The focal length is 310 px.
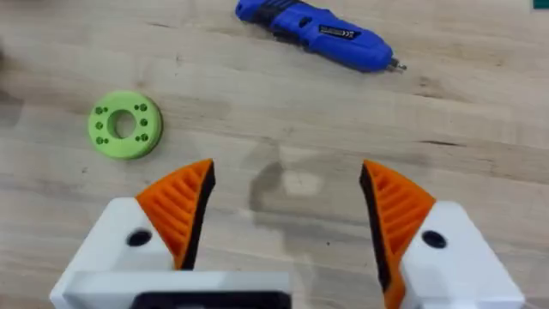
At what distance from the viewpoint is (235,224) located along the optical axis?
420 mm

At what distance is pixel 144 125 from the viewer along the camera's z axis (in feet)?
1.35

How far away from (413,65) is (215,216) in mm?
335

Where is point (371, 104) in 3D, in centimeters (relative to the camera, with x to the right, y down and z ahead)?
(12.5, -6.1, 42.3)

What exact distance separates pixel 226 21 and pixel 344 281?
38.5 centimetres

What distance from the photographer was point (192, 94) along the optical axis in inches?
16.73

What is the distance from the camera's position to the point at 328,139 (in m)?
0.42

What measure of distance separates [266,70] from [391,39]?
0.17m

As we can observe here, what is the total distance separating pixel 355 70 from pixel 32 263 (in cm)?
50.7

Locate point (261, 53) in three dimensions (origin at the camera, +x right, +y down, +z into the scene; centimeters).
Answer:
(-2.3, -13.1, 42.6)

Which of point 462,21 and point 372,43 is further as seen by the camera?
point 462,21

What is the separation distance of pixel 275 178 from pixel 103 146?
0.744ft

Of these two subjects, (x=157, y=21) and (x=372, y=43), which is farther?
(x=157, y=21)

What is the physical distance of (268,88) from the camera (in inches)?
16.71

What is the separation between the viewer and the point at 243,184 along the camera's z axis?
1.383 ft

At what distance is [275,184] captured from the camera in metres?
0.42

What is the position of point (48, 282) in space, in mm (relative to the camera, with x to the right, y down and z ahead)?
(-308, 179, 421)

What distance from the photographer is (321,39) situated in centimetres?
38.6

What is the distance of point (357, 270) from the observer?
418mm

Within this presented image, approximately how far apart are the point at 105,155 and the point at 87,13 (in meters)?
0.20
